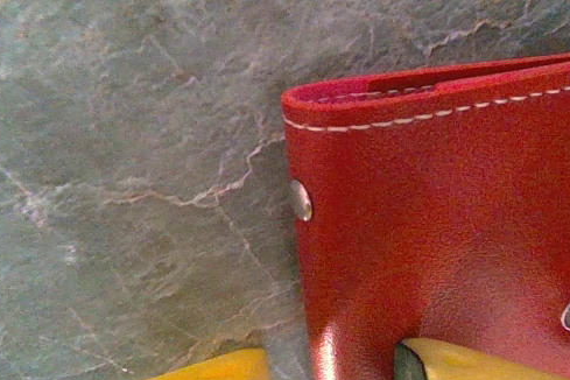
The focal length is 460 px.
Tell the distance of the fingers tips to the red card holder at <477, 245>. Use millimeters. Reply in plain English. The distance separating the red card holder at <477, 245> from the fingertips is 37 mm.
